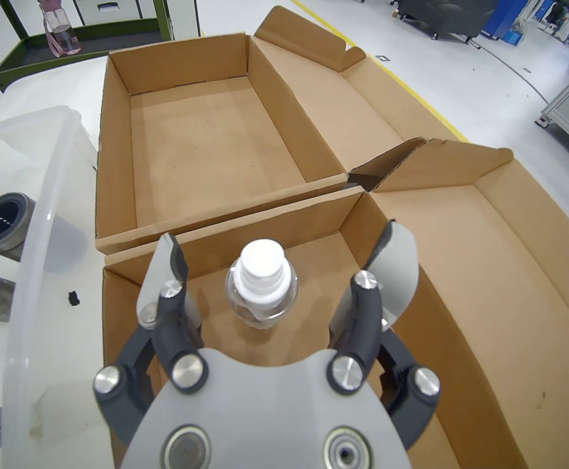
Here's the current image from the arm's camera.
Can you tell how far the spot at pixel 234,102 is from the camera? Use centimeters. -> 33.6 centimeters.
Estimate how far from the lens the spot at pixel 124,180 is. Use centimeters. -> 22.7 centimeters.
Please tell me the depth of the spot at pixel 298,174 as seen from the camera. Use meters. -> 0.271 meters.
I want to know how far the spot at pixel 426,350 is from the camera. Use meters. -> 0.159 meters.
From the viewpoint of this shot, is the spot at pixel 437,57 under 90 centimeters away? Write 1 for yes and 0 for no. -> 0
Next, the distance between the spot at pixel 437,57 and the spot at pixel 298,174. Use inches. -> 112.1 inches.
